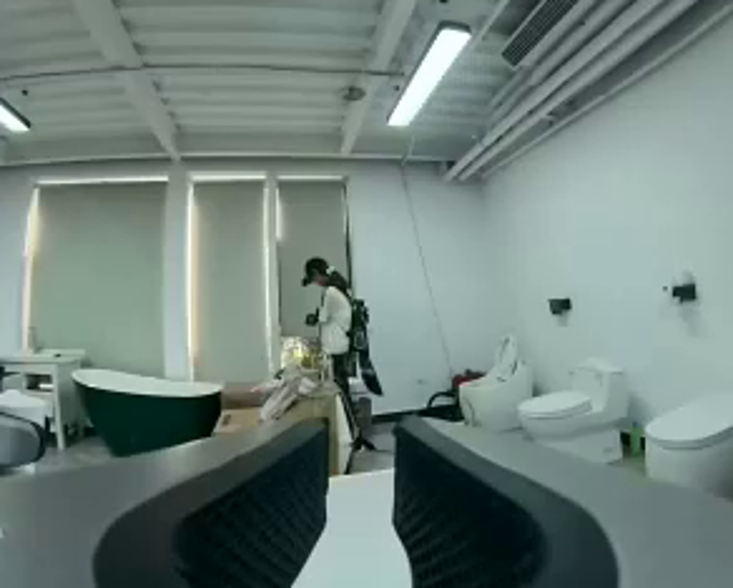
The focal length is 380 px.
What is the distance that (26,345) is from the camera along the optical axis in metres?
3.152

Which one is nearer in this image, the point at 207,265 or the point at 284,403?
the point at 284,403

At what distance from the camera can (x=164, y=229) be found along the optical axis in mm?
3544

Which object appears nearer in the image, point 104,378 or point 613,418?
point 613,418

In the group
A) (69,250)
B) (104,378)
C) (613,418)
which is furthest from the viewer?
(69,250)

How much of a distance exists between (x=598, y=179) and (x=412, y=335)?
2268 mm

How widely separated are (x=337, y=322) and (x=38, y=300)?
10.425 feet

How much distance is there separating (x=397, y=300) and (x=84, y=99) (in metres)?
3.487

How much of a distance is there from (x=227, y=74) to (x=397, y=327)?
281.5 centimetres

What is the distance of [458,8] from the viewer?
1.925 m

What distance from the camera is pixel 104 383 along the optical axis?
2827mm

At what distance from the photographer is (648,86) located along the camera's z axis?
6.287 ft

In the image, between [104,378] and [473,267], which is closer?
[104,378]

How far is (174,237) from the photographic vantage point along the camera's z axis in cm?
354.4

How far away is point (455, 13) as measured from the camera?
1.969 metres

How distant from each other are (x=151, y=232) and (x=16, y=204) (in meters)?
1.701

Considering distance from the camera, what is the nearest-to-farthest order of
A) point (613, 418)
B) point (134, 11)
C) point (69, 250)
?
point (134, 11) < point (613, 418) < point (69, 250)

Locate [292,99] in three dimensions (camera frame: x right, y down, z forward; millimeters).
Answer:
(-636, -1644, 2927)

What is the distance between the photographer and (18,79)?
1880mm

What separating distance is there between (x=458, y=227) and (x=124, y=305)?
11.768 feet

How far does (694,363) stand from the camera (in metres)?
1.918

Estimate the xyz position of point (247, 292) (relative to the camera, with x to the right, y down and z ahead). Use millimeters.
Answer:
(-1198, 4, 3749)

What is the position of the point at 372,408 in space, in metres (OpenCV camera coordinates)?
(0.062, 1.141, 3.792)
